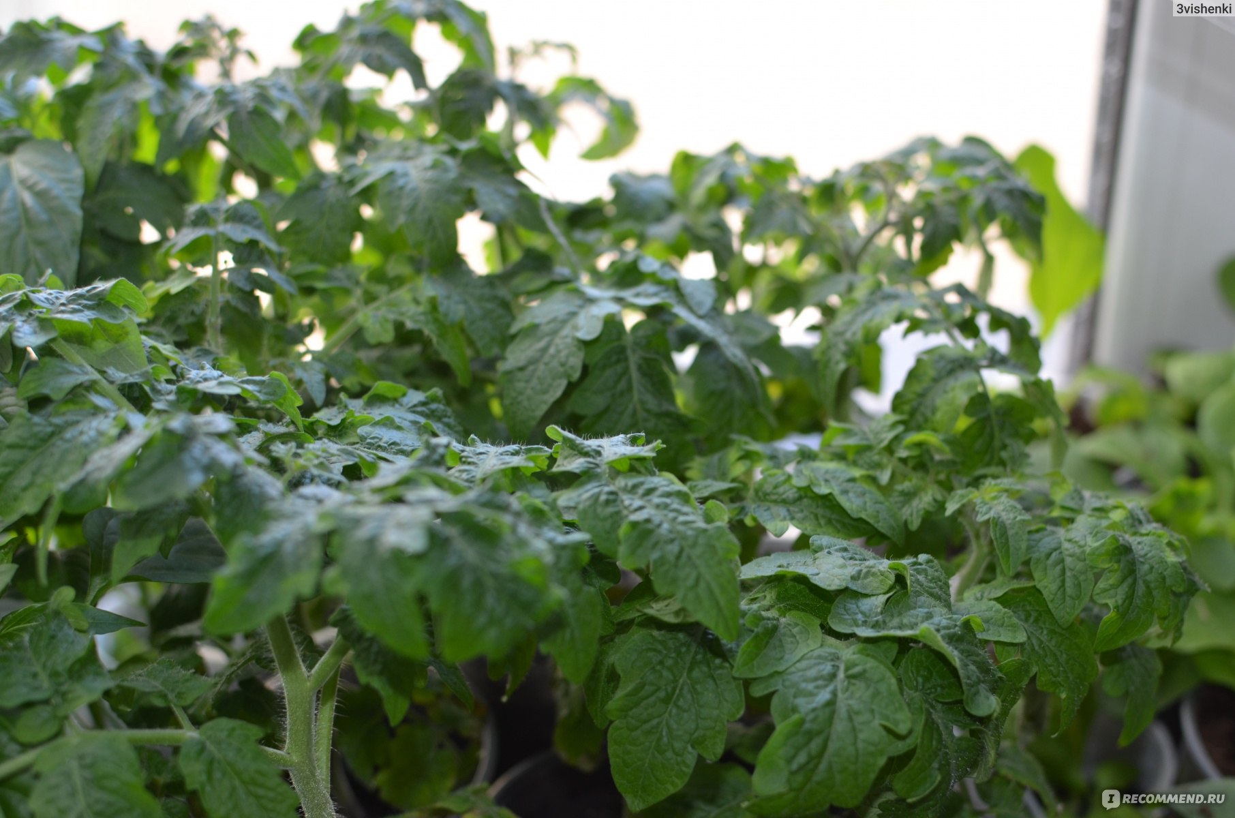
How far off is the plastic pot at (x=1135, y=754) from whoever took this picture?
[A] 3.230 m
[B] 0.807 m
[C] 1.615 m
[B]
